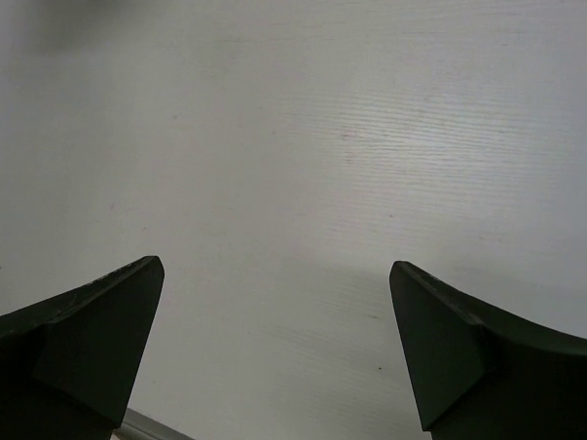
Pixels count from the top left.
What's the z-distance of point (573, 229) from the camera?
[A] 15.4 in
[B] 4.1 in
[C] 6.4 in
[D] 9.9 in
[D] 9.9 in
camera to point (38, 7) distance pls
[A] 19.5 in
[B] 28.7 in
[A] 19.5 in
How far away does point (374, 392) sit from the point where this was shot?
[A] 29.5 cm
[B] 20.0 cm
[A] 29.5 cm
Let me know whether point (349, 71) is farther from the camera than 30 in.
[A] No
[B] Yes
[A] No
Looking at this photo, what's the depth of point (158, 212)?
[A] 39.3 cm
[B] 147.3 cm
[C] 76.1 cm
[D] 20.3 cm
[A] 39.3 cm
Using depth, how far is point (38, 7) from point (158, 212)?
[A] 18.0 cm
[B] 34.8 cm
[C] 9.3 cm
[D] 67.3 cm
[B] 34.8 cm
